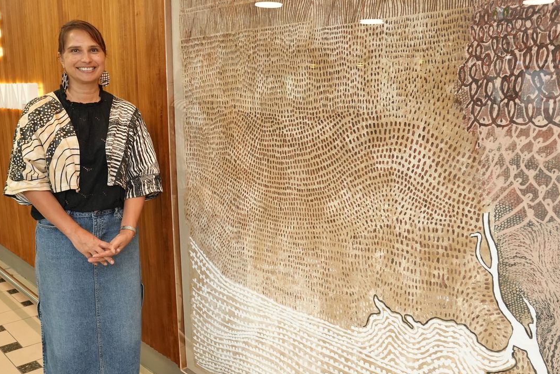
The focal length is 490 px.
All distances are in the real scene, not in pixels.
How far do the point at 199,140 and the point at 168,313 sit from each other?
1.16 metres

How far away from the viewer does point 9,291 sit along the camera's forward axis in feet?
15.4

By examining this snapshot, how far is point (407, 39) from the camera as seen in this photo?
1.50 meters

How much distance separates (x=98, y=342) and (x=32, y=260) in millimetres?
2361

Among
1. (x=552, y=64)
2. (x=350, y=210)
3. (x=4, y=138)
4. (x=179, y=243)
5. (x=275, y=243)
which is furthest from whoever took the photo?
(x=4, y=138)

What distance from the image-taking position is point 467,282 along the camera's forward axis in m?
1.43

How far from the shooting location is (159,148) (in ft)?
9.14

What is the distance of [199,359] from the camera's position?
2713mm

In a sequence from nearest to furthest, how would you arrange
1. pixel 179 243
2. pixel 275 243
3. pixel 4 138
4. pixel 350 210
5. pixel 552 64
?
pixel 552 64, pixel 350 210, pixel 275 243, pixel 179 243, pixel 4 138

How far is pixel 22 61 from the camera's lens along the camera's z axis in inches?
164

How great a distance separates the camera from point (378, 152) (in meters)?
1.63

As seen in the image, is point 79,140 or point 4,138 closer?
point 79,140

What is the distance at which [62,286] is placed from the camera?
2.38 m

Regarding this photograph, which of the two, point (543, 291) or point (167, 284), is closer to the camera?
point (543, 291)

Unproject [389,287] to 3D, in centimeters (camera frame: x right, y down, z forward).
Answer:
(38, 35, 166)

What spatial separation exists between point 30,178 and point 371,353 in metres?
1.60

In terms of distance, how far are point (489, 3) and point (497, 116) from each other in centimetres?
31

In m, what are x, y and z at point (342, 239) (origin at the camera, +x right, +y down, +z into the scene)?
(0.24, 0.20, 1.80)

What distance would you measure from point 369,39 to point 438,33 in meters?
0.26

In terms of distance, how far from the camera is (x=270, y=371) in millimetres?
2211

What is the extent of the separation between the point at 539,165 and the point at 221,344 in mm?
1819

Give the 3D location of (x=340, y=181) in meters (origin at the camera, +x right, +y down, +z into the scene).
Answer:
(0.23, -0.02, 1.77)

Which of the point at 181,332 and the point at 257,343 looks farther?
the point at 181,332
